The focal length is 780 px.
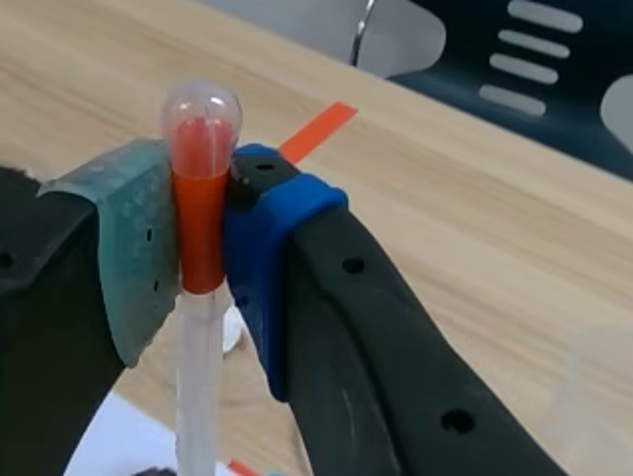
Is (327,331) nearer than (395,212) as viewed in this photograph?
Yes

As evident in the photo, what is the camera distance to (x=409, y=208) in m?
0.53

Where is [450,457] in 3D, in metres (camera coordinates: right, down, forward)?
(0.011, 0.017, 0.064)

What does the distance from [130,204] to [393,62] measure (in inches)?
52.50

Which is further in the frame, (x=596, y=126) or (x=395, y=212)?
(x=596, y=126)

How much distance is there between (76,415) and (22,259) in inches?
0.90

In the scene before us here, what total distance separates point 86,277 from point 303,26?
129.0 cm

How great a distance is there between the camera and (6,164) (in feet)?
1.59

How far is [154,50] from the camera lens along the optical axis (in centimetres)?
63.1

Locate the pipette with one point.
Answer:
(198, 423)

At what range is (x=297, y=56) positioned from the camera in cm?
66.7

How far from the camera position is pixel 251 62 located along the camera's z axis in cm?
64.6

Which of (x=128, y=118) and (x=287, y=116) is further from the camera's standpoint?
(x=287, y=116)

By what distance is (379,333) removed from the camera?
0.08 meters

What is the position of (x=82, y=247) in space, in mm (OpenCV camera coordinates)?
(-27, 1, 91)

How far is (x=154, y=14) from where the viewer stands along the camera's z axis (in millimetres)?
679

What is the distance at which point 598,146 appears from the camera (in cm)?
122.7

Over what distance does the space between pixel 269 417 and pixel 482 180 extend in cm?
27.0
